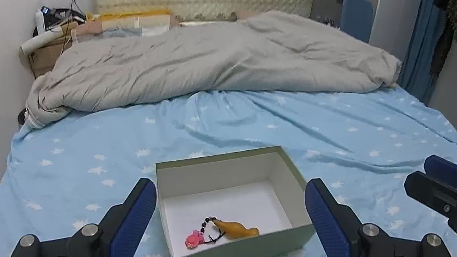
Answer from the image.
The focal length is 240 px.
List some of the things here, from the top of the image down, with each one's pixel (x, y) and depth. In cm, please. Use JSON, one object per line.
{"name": "white bottle", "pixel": [39, 19], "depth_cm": 111.6}
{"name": "gray blanket", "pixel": [274, 50], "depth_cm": 110.1}

